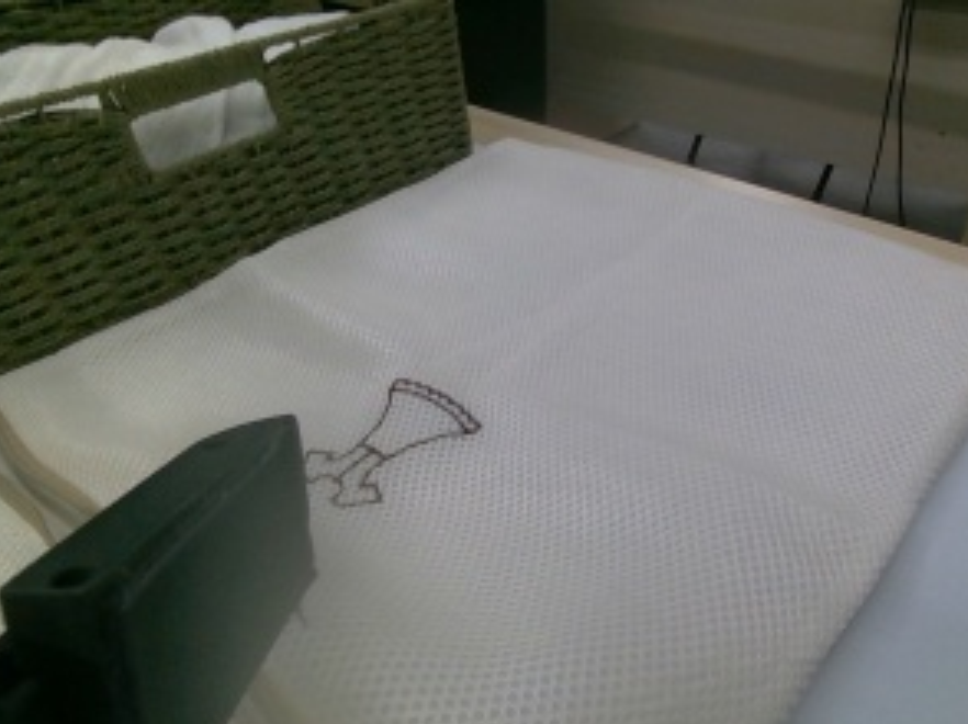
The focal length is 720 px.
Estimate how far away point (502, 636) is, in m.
0.235
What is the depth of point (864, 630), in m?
0.232
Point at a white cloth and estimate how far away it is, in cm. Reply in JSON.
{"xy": [716, 363], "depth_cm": 34.1}
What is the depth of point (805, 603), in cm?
23.7
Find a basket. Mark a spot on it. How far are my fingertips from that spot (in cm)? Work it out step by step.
Where the fingertips would meet: pixel (638, 436), depth ≈ 11.2 cm
Basket: pixel (47, 238), depth ≈ 35.6 cm
Forward = object depth - fingertip depth = 35.6 - 11.2 = 24.4 cm
Right of the fingertips ≈ -27.7 cm
Down from the fingertips ≈ -8.5 cm
Straight-line distance = √(forward² + right² + down²) = √(24.4² + (-27.7)² + (-8.5)²) = 37.9 cm
